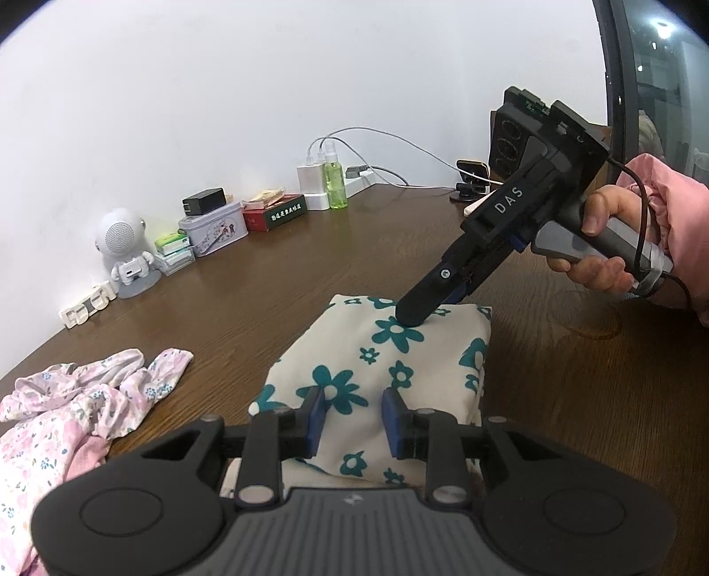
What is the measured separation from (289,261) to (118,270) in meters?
0.27

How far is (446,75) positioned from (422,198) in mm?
656

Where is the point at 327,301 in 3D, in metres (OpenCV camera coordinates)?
(-0.025, -0.011, 0.335)

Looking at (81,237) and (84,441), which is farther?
(81,237)

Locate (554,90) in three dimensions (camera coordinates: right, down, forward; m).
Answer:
(0.674, -0.742, 0.752)

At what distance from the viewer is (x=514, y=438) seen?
0.08 m

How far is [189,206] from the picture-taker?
1.580 feet

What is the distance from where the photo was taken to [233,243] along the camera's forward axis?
1.703 feet

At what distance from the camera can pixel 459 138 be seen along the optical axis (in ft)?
3.25

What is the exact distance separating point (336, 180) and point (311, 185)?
5.0 centimetres

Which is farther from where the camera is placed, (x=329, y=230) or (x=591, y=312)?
(x=329, y=230)

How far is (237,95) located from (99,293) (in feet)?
1.37

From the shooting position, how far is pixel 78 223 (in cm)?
35.7

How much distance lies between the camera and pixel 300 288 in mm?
366

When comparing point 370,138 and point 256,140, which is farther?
point 370,138

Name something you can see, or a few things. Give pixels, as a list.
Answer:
- folded floral garment [390, 377]
- pink floral clothes [52, 434]

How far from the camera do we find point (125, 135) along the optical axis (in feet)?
1.21

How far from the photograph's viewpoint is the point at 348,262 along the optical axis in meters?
0.40
